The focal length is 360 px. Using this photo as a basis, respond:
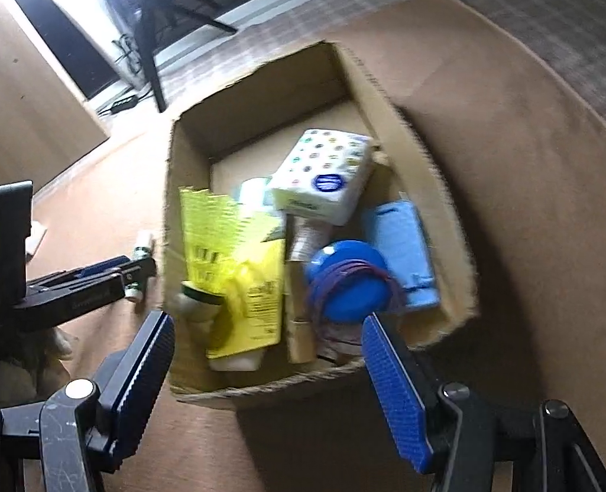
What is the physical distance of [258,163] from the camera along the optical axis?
0.324 m

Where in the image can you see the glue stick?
(141,254)

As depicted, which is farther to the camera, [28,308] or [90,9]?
[90,9]

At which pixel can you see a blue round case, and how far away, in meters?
(351, 284), 0.204 meters

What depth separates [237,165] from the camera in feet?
1.096

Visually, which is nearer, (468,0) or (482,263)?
(482,263)

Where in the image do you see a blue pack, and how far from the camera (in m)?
[401,251], 0.225 m

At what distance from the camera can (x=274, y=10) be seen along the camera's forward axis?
0.511 m

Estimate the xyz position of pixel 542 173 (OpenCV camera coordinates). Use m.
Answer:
(0.176, -0.049, 0.222)

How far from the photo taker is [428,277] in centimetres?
21.0

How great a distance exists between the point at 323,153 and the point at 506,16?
307 millimetres

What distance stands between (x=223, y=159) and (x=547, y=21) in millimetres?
404

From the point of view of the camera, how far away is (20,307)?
0.579ft

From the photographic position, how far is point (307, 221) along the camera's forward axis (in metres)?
0.247

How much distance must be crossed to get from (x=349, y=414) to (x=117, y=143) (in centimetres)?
49.1

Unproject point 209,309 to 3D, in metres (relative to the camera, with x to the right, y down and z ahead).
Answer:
(-0.057, 0.040, 0.217)

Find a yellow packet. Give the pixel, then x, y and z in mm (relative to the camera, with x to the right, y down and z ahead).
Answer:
[248,310], at (-33, 40, 220)

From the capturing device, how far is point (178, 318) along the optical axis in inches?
8.39

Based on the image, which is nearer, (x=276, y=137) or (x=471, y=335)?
(x=471, y=335)

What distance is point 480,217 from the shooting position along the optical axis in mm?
228

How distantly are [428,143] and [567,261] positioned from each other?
0.142 meters
